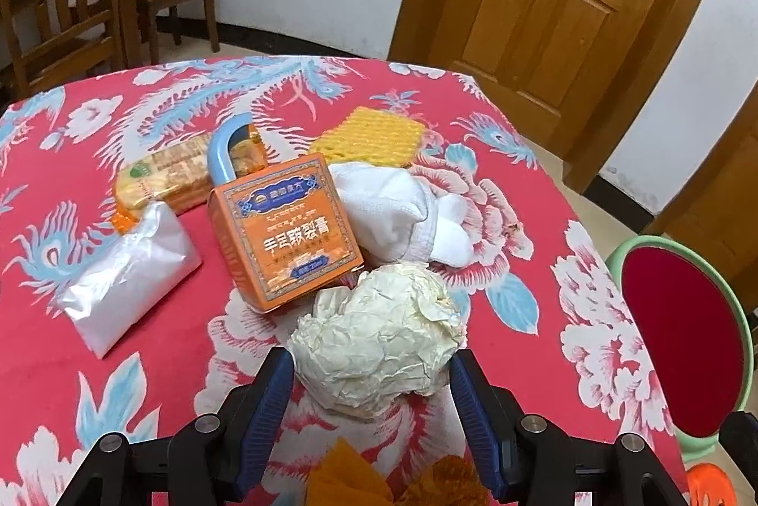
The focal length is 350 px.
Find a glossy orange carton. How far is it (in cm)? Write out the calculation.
Pixel: (287, 232)
Opposite edges: (260, 170), (307, 292)
Span in the image = √((307 − 260)² + (292 − 170)²) = 131 px
Actual span ≈ 4.7 cm
Depth = focal length × actual span ÷ span in the image = 350 × 4.7 ÷ 131 = 12.6 cm
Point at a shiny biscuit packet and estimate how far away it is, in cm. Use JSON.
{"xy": [179, 172], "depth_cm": 16.4}
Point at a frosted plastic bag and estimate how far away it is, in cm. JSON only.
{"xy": [129, 274], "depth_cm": 12.0}
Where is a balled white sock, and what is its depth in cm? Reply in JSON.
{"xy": [411, 212], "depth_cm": 13.0}
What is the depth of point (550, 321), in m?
0.18
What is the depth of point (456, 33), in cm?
123.8
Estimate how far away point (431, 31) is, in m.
1.23
